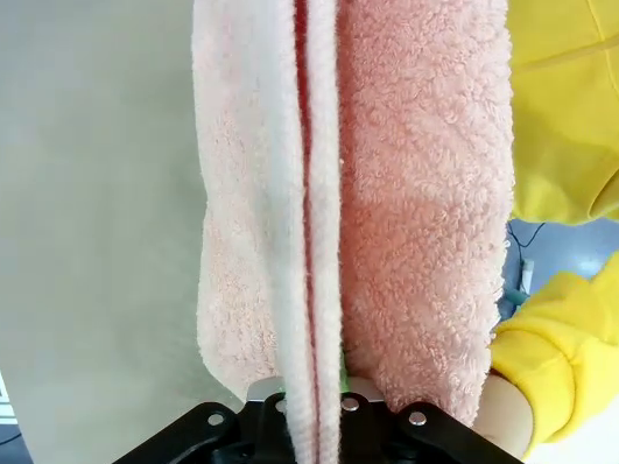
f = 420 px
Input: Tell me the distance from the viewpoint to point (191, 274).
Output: ~0.483 m.
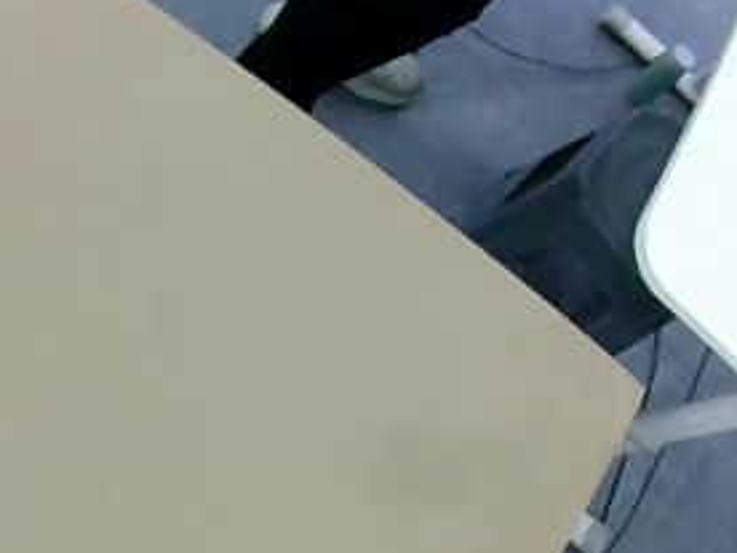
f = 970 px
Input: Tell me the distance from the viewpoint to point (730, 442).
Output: ~1.844 m.
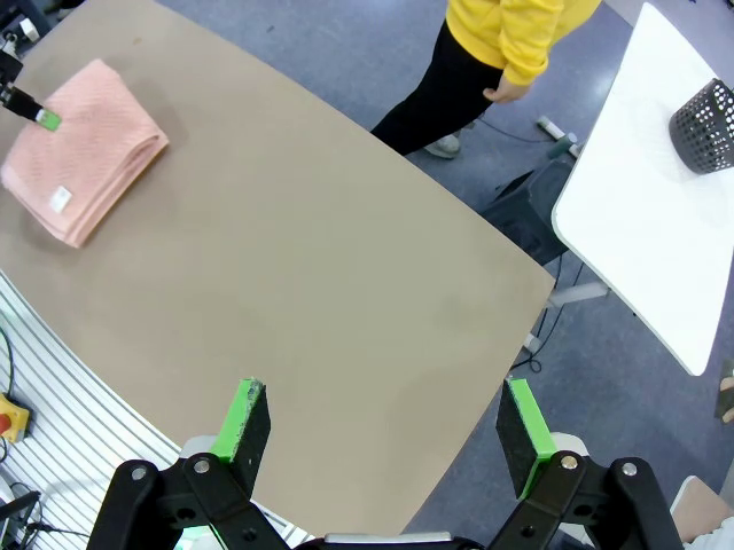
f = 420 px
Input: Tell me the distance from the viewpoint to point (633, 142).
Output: ~0.835 m.
